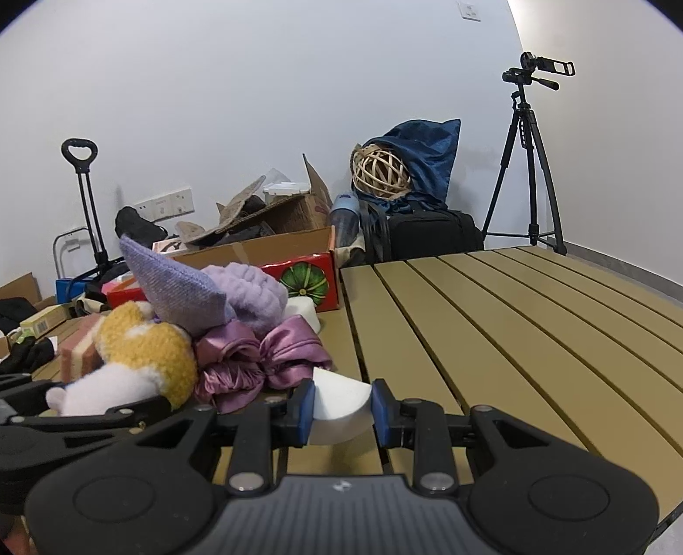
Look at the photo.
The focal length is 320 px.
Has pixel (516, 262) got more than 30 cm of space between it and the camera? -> yes
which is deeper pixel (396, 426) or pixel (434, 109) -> pixel (434, 109)
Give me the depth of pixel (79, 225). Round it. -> 105 cm
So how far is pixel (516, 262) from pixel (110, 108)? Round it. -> 151 cm
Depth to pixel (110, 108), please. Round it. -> 96 cm
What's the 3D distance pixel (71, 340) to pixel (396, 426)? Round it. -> 28 cm
